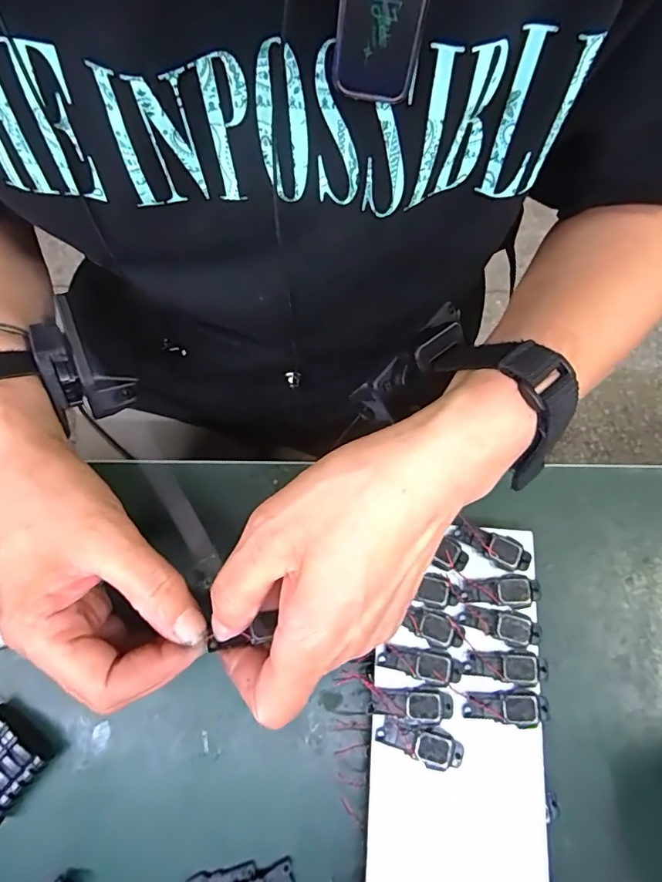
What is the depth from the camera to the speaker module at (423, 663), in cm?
24.5
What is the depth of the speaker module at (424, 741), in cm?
23.7
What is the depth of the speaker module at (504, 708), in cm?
24.1
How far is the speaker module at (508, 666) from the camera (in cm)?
24.5
